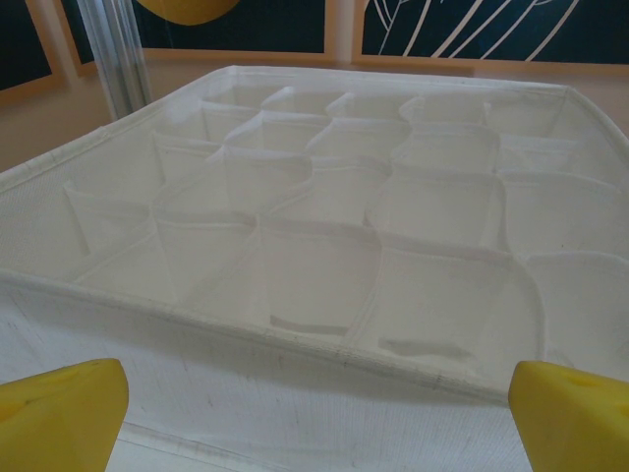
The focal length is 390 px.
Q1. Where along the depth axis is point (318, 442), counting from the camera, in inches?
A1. 6.1 inches.

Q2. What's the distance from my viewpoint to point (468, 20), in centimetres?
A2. 39.6 centimetres.

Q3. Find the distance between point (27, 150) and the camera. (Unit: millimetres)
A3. 337 millimetres.

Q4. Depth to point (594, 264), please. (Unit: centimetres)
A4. 17.3 centimetres.

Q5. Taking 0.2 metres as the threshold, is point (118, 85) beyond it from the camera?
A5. Yes.

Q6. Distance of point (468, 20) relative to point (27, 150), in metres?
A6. 0.440 metres.

